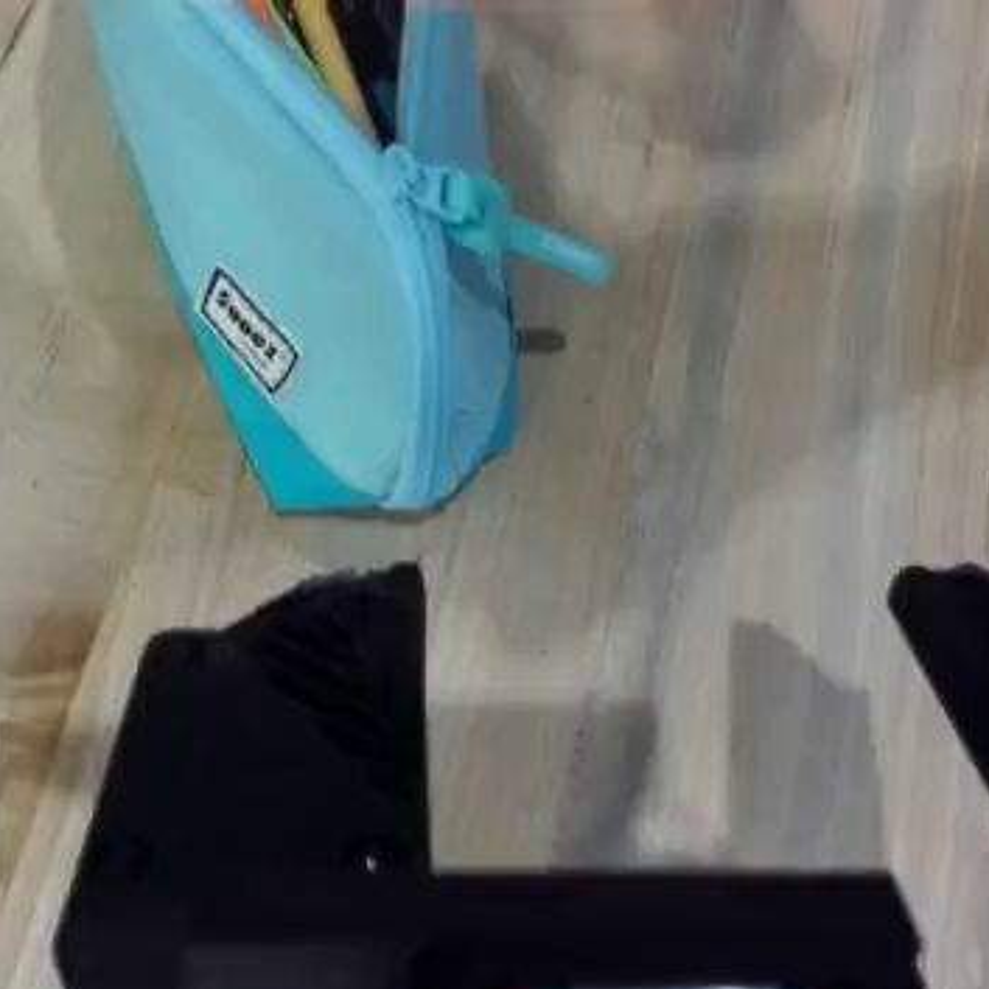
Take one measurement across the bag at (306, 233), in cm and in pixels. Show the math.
Actual size ~ 9.3 cm
Edges: (175, 294), (485, 150)
Size in the image = sqrt((485 - 175)**2 + (294 - 150)**2) = 342 px
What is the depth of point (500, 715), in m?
0.29
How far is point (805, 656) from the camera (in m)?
0.30
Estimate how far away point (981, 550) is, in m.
0.31
